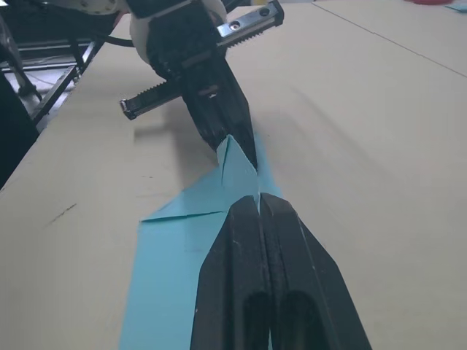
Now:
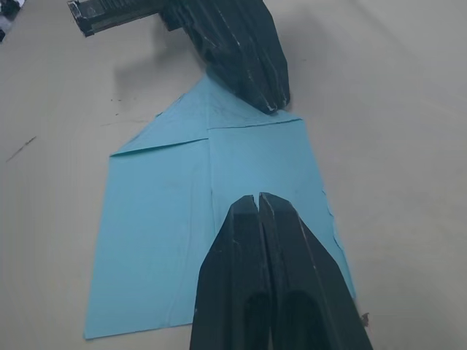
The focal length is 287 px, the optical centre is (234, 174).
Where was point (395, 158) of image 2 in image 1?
[366, 222]
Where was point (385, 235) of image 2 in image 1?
[361, 282]
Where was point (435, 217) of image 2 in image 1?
[401, 269]
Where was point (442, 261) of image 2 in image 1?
[409, 305]
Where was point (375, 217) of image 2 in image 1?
[352, 267]
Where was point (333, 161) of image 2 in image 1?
[316, 222]
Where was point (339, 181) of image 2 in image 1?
[321, 238]
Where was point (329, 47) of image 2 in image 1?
[312, 137]
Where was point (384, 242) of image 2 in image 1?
[360, 288]
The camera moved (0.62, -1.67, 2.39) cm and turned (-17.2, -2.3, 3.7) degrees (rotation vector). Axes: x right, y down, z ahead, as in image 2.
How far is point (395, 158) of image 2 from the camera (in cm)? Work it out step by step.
Match in image 1: (366, 222)
Lens distortion: small
Without the rotation = (366, 222) rotated by (17.2, 2.3, -3.7) degrees = (380, 126)
Shift in y = 126 − 158 = -32 px
Pixels from centre = 126 − 174 = -48 px
Depth = (focal length × move down − pixels from centre × move ahead) ÷ shift = (287 × (-1.67) − (-48) × 2.39) ÷ (-32) = (-479.29 − (-114.72)) ÷ (-32) = -364.57 ÷ (-32) = 11.4 cm
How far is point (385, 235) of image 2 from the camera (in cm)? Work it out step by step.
Match in image 1: (361, 282)
Lens distortion: small
Without the rotation = (361, 282) rotated by (17.2, 2.3, -3.7) degrees = (371, 184)
Shift in y = 184 − 235 = -51 px
Pixels from centre = 184 − 174 = 10 px
Depth = (focal length × move down − pixels from centre × move ahead) ÷ shift = (287 × (-1.67) − 10 × 2.39) ÷ (-51) = (-479.29 − 23.9) ÷ (-51) = -503.19 ÷ (-51) = 9.9 cm
